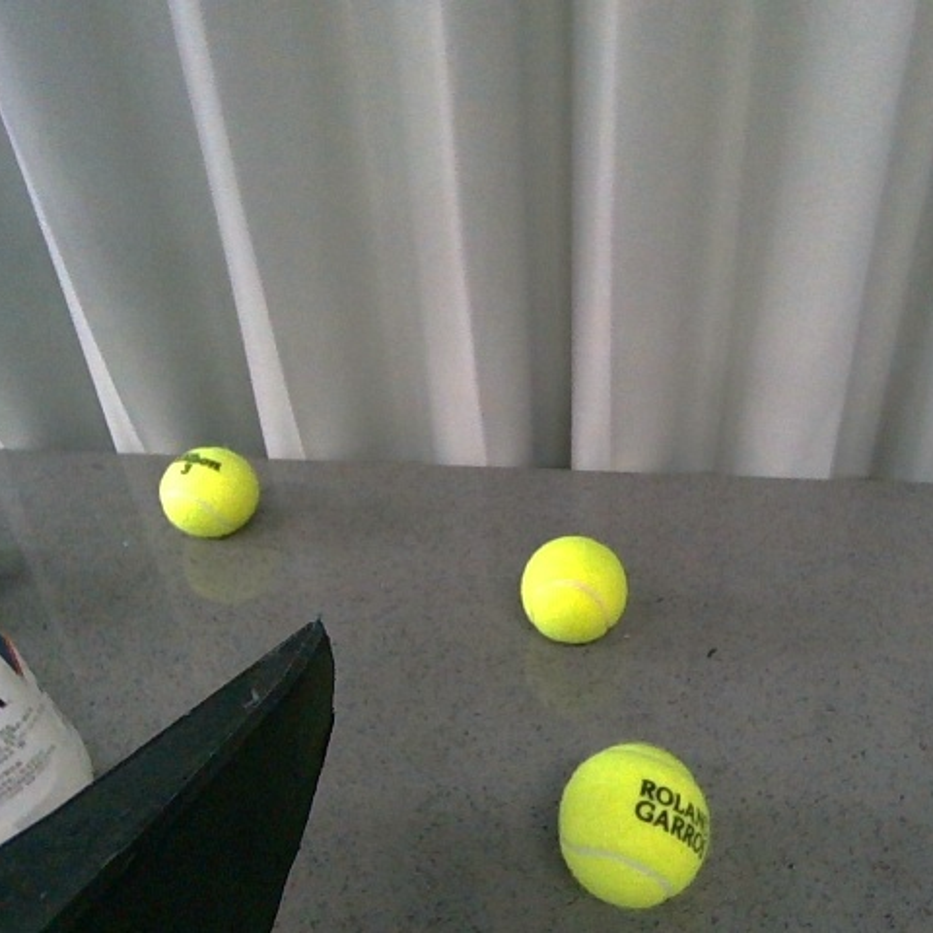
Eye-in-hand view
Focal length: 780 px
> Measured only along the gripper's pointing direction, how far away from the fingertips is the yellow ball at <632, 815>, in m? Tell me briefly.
About 0.128 m, forward only.
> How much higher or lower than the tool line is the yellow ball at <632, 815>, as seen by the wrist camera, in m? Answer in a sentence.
Moving 0.208 m down aligns it.
